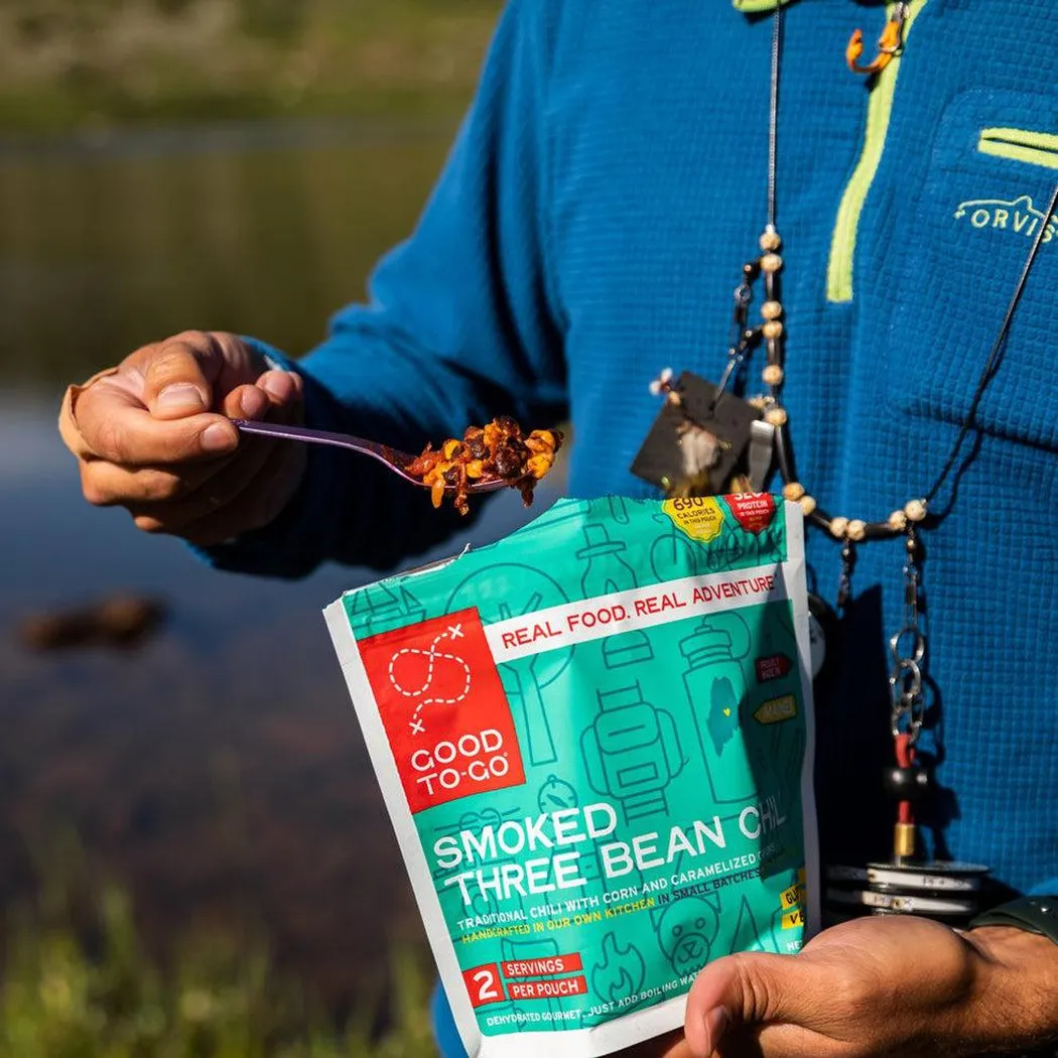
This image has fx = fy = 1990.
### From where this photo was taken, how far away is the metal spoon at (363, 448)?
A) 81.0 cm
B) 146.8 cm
A

